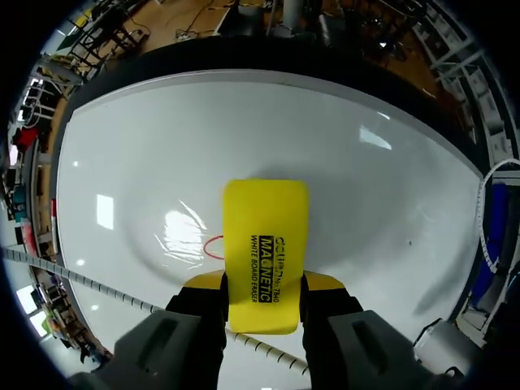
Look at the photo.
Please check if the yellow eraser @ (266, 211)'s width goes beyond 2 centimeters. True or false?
true
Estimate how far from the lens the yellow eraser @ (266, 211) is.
Depth: 9.8 centimeters.
